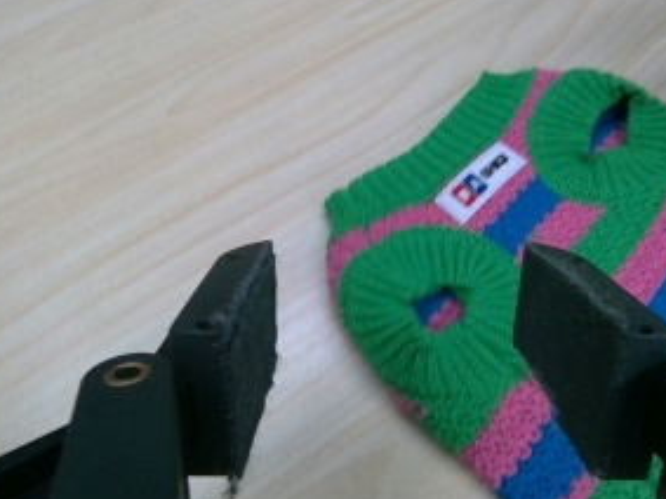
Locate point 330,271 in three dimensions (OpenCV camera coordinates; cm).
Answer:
(-0.1, 0.8, 18.2)

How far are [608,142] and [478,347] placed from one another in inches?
4.19

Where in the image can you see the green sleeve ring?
[436,309]

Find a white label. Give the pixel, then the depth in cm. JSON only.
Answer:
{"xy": [483, 182], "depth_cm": 19.1}

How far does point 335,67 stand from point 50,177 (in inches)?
5.08

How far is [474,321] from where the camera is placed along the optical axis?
0.536ft

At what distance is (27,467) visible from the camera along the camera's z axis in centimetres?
6.5

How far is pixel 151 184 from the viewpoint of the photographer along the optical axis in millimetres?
205

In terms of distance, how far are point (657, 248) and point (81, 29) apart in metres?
0.270

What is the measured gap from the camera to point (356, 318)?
0.168 meters

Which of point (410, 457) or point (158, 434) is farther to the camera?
point (410, 457)

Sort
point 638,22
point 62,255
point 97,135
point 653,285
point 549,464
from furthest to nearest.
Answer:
point 638,22
point 97,135
point 62,255
point 653,285
point 549,464

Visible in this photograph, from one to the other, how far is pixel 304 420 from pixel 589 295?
104mm

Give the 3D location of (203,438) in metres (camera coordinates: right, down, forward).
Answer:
(-0.018, 0.027, 0.073)

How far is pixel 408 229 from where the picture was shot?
18.3 centimetres

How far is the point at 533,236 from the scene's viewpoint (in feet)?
0.594

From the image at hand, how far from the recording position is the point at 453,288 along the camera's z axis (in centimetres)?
17.1

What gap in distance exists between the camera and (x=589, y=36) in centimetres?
24.0

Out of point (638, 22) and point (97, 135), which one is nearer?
point (97, 135)
